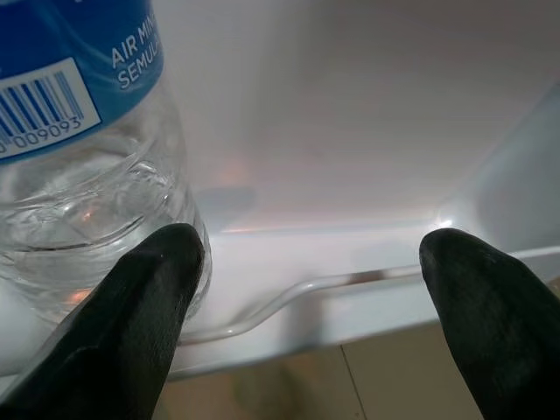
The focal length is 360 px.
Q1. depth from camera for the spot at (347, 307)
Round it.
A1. 20 centimeters

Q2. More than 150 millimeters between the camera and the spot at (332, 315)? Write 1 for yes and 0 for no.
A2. 1

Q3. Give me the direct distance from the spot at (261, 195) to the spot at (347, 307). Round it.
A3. 8 centimeters

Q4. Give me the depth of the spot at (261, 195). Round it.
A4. 17 centimeters

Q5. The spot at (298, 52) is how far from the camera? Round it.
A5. 11 centimeters

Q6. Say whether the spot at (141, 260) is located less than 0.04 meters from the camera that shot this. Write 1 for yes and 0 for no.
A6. 0

